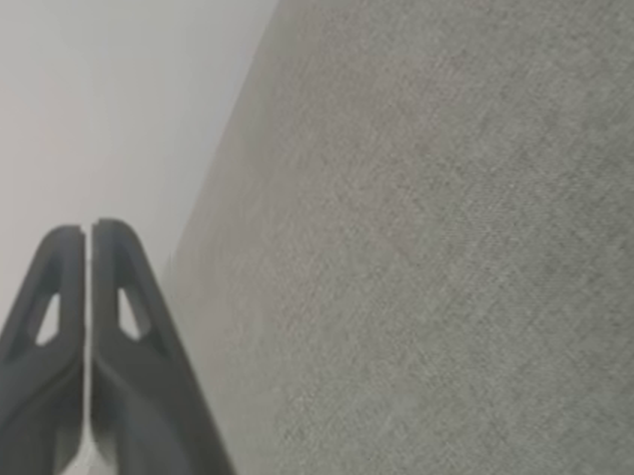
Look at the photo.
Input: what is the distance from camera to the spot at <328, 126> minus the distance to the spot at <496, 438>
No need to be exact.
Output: around 0.10m
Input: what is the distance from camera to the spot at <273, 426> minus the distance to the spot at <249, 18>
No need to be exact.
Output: around -0.28m
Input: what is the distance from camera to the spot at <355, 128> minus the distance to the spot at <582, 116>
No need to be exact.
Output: around 0.09m
